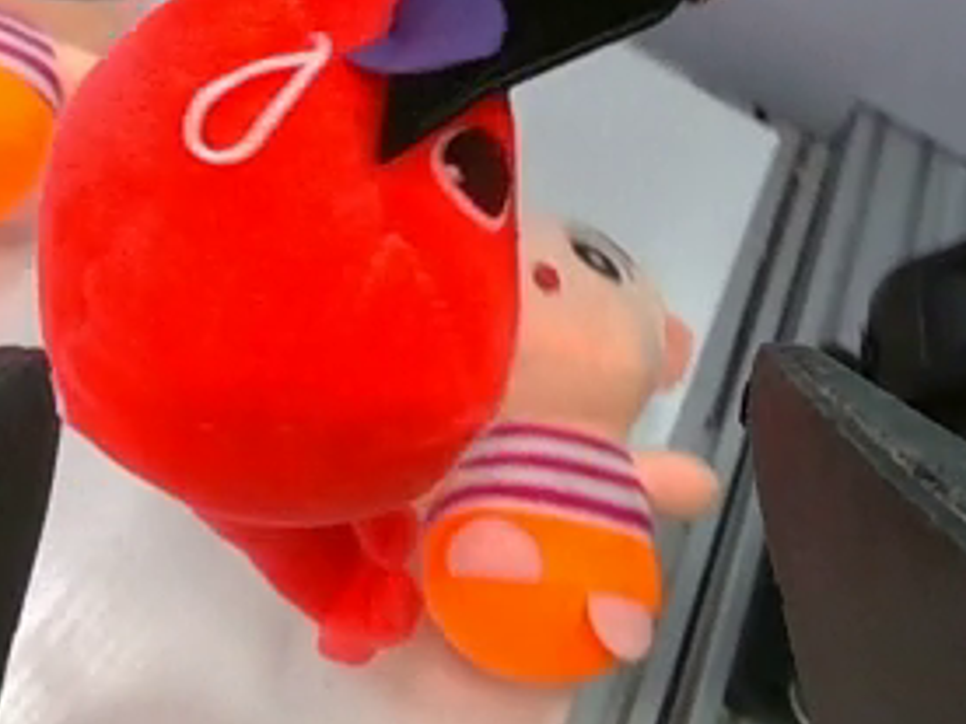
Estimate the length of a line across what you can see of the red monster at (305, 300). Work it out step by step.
True span ≈ 9.5 cm
Endpoints: (43, 300), (516, 300)
Span in the image = 516 - 43 = 473 px
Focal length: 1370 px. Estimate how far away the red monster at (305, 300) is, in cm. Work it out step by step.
Distance = focal length · true span / span in the image = 1370 · 9.5 / 473 = 27.5 cm
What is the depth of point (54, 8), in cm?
51.9
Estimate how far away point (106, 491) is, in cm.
47.3
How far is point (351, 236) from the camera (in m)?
0.255
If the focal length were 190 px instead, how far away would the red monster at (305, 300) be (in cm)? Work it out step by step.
Distance = focal length · true span / span in the image = 190 · 9.5 / 473 = 3.8 cm
